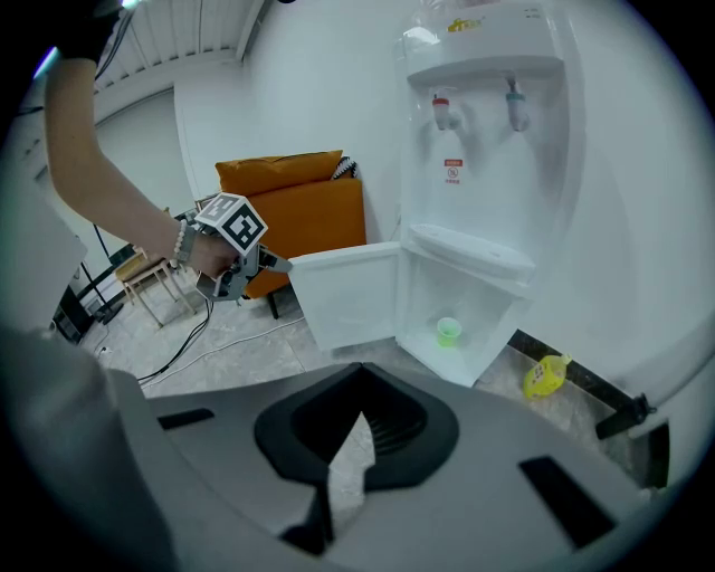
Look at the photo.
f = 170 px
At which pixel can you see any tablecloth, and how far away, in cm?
I can't tell, because I don't see any tablecloth.
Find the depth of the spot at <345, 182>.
71.4 cm
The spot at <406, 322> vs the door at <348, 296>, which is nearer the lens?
The door at <348, 296>
